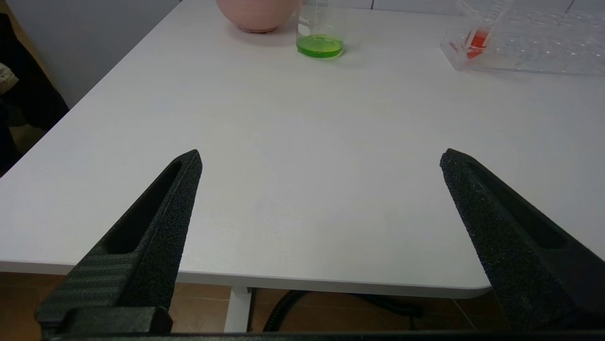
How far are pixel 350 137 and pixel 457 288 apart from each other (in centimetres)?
17.6

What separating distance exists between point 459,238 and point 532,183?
4.63 inches

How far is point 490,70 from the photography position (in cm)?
44.9

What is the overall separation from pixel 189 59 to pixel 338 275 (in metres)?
0.366

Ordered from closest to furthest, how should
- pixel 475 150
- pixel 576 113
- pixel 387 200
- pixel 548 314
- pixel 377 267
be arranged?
pixel 548 314, pixel 377 267, pixel 387 200, pixel 475 150, pixel 576 113

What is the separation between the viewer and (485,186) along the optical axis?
9.6cm

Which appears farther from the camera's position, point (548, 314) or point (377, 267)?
point (377, 267)

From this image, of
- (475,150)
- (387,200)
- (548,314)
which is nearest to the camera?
(548,314)

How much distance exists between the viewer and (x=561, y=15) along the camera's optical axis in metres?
0.598

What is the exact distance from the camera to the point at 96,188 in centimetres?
27.0

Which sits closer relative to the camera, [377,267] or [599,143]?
[377,267]

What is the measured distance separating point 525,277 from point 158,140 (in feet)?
1.049

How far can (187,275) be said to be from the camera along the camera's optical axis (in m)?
0.223

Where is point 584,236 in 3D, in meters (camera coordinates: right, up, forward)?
(0.241, -0.058, 0.256)

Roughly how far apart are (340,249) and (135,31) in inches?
28.54

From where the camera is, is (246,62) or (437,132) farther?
(246,62)

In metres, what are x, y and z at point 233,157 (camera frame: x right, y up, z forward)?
(-0.066, 0.011, 0.305)

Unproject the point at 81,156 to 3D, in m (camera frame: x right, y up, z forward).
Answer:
(-0.215, 0.012, 0.298)

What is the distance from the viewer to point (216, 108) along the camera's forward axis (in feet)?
1.177

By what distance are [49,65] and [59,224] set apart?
0.781 meters

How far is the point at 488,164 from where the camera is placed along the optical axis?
313 mm

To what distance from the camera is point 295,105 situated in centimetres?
36.9

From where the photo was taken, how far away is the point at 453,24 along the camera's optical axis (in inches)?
21.89
